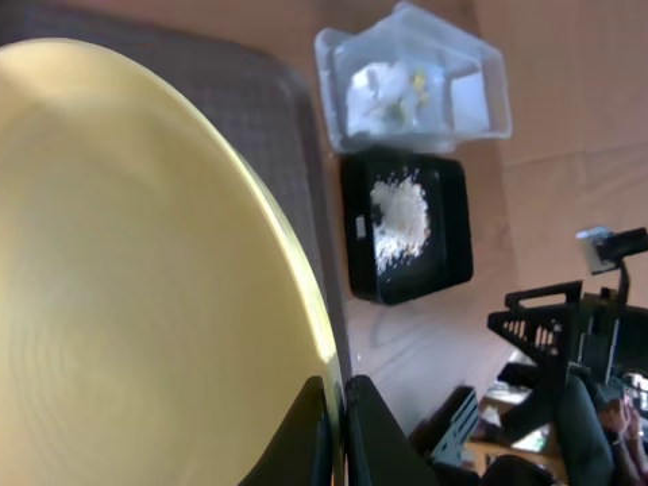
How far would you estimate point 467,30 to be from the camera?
33.40 inches

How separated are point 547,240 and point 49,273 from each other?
927 millimetres

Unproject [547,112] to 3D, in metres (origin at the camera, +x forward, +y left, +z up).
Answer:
(0.855, -0.441, 0.257)

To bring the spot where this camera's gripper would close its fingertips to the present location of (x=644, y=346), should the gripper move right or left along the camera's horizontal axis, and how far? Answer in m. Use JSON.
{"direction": "right", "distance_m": 0.265}

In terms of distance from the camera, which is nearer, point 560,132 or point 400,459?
point 400,459

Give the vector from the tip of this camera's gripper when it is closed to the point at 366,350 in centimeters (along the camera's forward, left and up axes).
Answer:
(43.3, -5.1, -9.6)

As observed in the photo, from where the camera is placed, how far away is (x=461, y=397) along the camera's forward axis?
2.339ft

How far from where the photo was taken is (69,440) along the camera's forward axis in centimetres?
15.7

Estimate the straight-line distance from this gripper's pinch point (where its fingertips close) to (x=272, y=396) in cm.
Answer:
2.7

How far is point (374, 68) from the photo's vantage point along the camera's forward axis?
53.1cm

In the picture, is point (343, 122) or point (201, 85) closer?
point (201, 85)

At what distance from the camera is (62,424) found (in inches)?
6.19

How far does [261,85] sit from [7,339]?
32.6 cm

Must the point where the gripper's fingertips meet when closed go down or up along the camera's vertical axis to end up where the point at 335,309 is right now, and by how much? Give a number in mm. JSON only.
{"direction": "down", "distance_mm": 39}

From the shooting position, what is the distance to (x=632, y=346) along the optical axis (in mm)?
360

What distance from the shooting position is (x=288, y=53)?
1.495 ft

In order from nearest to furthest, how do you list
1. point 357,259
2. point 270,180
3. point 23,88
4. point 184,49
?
1. point 23,88
2. point 184,49
3. point 270,180
4. point 357,259

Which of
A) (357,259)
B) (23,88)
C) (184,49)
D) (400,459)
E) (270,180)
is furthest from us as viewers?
(357,259)

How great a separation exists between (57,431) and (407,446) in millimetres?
149

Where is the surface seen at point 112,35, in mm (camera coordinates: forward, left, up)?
(314, 151, 148)

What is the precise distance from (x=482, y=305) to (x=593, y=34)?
21.19 inches

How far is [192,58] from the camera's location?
0.364 m

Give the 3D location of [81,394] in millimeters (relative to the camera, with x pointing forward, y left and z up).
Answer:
(155, 86, -54)

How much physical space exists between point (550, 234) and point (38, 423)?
0.929m

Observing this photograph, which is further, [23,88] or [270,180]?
[270,180]

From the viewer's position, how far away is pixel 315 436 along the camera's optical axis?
68mm
